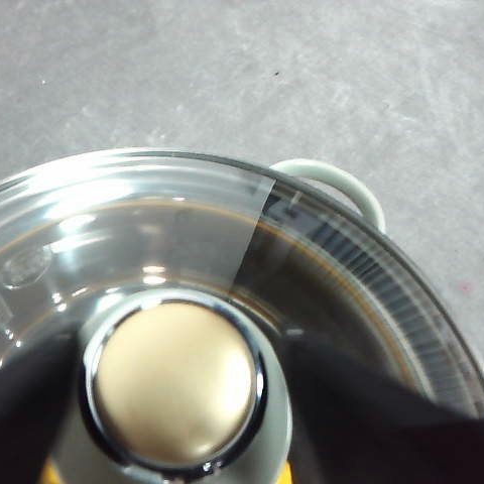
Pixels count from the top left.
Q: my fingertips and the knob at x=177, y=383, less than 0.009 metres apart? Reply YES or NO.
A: NO
